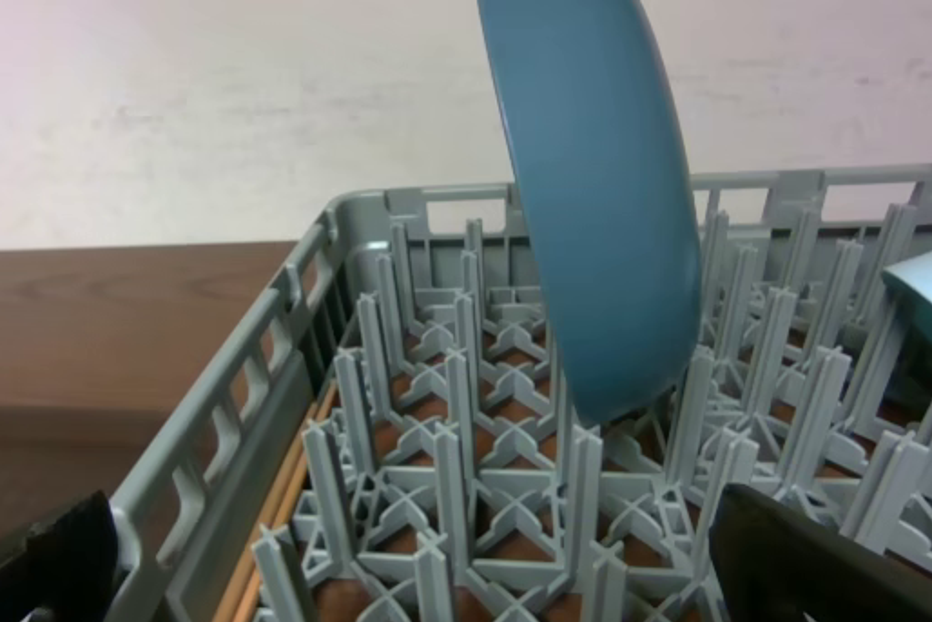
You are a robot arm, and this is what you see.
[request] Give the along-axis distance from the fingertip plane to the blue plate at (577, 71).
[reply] 108 mm
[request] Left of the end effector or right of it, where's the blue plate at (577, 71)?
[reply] right
